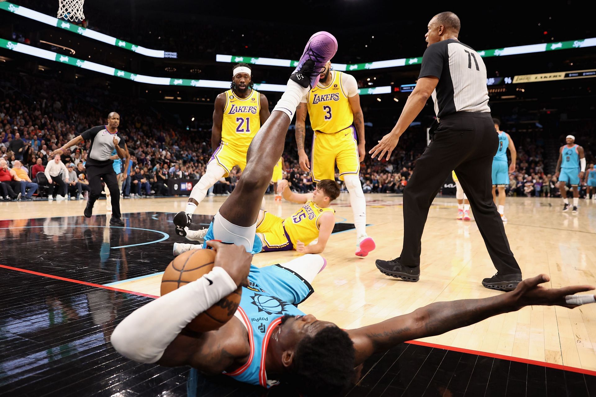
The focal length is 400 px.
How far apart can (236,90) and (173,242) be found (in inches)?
87.2

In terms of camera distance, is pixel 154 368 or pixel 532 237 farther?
pixel 532 237

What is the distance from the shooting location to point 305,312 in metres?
2.38

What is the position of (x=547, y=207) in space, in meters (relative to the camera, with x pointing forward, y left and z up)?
(12.51, -7.81, -0.27)

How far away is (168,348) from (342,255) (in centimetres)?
309

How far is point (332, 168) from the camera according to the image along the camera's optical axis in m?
4.52

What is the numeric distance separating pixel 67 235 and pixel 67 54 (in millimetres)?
23101

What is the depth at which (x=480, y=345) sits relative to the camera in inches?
77.5

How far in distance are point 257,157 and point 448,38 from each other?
6.87ft

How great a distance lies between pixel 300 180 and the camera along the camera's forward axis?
74.6 ft

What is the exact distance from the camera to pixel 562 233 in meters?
6.10

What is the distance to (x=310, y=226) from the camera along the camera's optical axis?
432cm

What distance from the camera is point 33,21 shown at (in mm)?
21484

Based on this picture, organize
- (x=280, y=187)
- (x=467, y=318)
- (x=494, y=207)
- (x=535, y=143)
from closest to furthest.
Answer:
(x=467, y=318) < (x=494, y=207) < (x=280, y=187) < (x=535, y=143)

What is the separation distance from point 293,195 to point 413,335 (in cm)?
339

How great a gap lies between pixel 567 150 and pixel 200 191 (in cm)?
1019

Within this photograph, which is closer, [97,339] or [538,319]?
[97,339]

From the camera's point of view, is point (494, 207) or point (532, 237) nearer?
point (494, 207)

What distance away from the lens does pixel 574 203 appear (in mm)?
10477

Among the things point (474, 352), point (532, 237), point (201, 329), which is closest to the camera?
point (201, 329)

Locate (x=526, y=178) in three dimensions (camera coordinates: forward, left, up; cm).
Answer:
(2131, -1220, 106)

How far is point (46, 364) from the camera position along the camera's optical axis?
166 centimetres

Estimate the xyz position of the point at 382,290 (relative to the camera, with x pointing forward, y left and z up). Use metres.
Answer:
(2.93, -0.62, -0.67)
